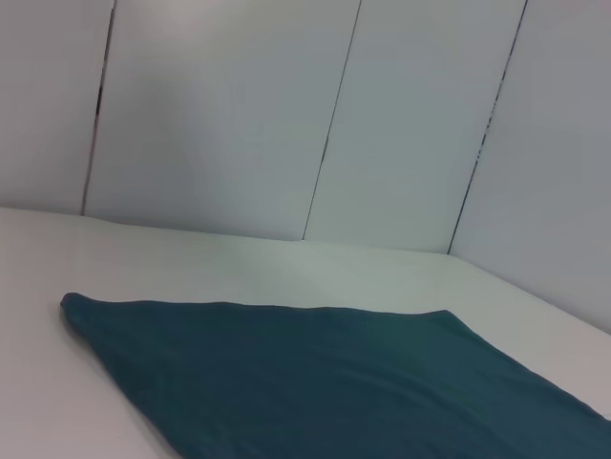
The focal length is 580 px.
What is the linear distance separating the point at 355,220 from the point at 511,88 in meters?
0.412

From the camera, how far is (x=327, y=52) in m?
0.990

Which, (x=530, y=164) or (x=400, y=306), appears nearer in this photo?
(x=400, y=306)

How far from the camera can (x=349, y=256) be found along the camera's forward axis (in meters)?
1.057

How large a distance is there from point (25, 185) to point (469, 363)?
2.192ft

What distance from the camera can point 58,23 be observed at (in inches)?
32.19

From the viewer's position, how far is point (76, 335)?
0.536 metres

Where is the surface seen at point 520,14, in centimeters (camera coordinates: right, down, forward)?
(43.3, -42.6, 114.6)

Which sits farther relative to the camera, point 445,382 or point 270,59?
point 270,59

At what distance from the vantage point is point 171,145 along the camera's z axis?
92.8 centimetres

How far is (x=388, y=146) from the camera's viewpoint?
110.6 centimetres

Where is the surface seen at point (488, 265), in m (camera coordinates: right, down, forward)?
(0.388, 0.066, 1.199)

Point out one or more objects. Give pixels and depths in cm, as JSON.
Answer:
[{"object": "shirt", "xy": [333, 382], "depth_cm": 56.3}]

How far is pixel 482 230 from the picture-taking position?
47.78 inches

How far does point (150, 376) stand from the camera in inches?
19.34

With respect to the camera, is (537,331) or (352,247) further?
(352,247)

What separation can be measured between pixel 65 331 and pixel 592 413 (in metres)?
0.548

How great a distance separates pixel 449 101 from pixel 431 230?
268mm
